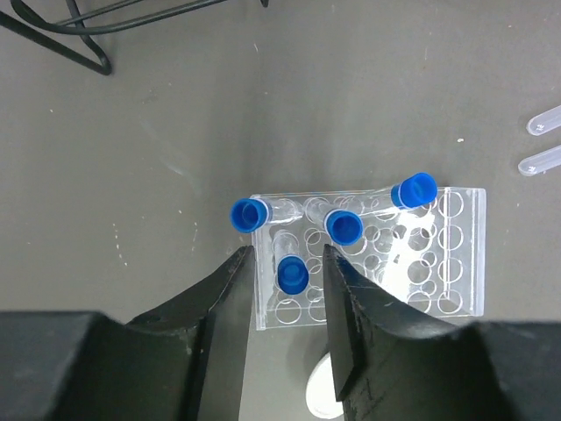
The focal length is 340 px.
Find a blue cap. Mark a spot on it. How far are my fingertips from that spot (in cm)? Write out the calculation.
Where the fingertips would meet: at (287, 255), depth ≈ 14.9 cm
Blue cap: at (417, 190), depth ≈ 13.8 cm
Ahead = object depth - fingertip depth = 13.8 - 14.9 = -1.1 cm
Right of the fingertips ≈ 5.3 cm
Down from the fingertips ≈ -2.7 cm
Total distance = sqrt(ahead^2 + right^2 + down^2) = sqrt((-1.1)^2 + 5.3^2 + (-2.7)^2) = 6.0 cm
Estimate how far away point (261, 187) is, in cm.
21.9
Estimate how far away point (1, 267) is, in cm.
21.5
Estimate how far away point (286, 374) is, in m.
0.23
